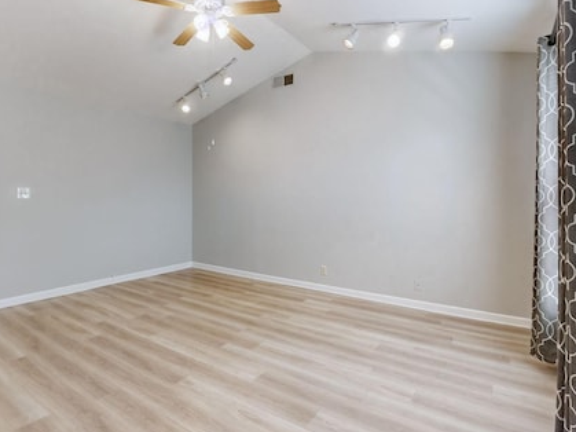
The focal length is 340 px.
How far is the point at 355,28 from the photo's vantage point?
3374 millimetres

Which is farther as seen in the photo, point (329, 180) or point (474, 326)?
point (329, 180)

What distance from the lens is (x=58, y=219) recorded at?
409 cm

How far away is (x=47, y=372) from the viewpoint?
2.28 metres

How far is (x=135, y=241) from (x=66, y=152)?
150cm

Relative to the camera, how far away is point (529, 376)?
91.2 inches

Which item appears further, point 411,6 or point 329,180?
point 329,180

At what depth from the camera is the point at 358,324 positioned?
3245 millimetres

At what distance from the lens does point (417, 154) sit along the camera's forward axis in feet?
12.0

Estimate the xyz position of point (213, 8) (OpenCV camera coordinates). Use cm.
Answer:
(-60, -167, 276)

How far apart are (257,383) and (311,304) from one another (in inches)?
66.2

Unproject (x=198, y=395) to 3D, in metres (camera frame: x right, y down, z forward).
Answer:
(-0.56, 1.12, 2.05)

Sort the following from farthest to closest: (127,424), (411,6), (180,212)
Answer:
(180,212) → (411,6) → (127,424)

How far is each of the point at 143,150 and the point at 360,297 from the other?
3.72 m

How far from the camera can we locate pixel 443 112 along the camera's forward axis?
138 inches

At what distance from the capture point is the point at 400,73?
3720mm

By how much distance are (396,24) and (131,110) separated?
361cm

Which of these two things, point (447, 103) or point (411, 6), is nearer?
point (411, 6)

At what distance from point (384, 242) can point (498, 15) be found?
227 centimetres

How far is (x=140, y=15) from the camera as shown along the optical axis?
3.17 m

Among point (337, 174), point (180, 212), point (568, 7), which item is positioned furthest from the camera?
point (180, 212)

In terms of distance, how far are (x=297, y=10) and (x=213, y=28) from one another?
81 centimetres

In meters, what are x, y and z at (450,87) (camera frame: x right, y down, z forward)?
(1.64, -1.29, 3.47)
